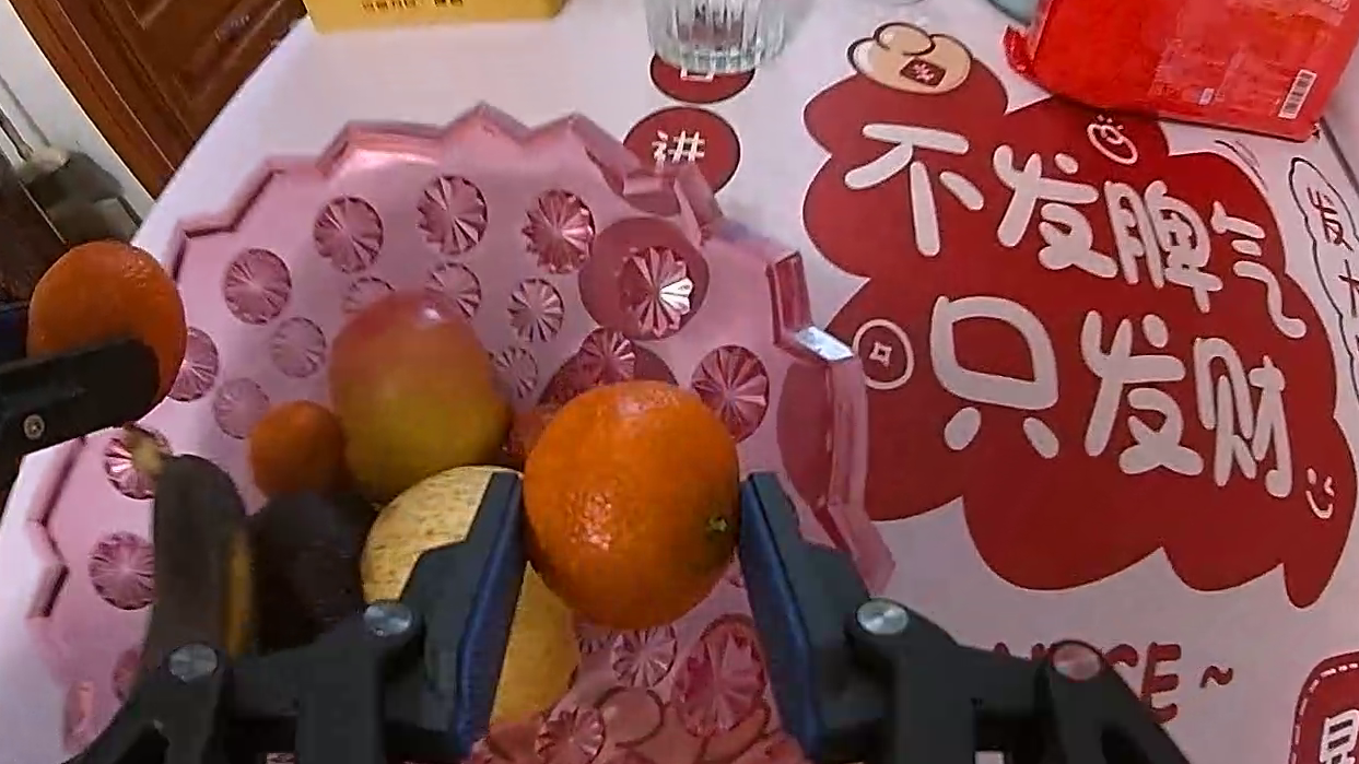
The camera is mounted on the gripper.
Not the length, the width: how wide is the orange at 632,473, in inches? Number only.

1.4

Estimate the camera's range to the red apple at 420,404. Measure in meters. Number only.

0.183

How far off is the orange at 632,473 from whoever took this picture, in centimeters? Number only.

10.4

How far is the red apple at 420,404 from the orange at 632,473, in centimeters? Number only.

10.0

